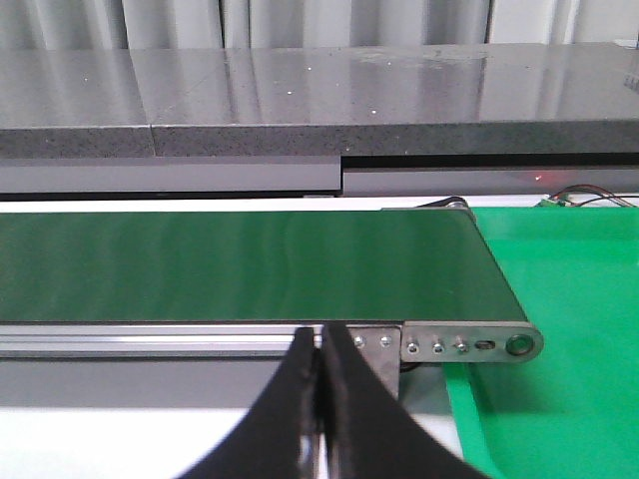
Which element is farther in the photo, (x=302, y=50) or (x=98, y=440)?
(x=302, y=50)

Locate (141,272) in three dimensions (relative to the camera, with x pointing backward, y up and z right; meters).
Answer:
(-0.345, -0.031, -0.122)

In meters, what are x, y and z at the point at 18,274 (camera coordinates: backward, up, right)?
(-0.347, -0.033, -0.208)

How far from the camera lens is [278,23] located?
106.3 cm

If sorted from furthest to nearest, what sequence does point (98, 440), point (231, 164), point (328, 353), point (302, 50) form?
point (302, 50)
point (231, 164)
point (98, 440)
point (328, 353)

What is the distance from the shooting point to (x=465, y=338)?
0.944ft

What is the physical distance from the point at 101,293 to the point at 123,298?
0.017 m

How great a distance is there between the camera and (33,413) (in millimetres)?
326

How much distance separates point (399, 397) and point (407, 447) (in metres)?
0.280

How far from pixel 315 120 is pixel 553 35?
2.524ft

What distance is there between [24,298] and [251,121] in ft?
1.077

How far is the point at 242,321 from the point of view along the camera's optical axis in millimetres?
297

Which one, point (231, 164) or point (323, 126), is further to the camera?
point (231, 164)

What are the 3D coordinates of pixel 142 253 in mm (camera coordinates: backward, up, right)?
(-368, -19, -130)

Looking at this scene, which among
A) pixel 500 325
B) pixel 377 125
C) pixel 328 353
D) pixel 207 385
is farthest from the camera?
pixel 377 125

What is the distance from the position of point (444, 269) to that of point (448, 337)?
0.211 feet

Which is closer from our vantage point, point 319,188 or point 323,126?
point 323,126

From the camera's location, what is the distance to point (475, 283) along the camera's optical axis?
1.065 feet

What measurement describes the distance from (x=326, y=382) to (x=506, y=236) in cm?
45.4

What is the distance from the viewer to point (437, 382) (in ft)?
1.120

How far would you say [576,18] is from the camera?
1.060m

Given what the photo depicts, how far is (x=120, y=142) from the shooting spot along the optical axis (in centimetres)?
57.1

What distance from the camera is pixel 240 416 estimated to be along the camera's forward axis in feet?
1.056
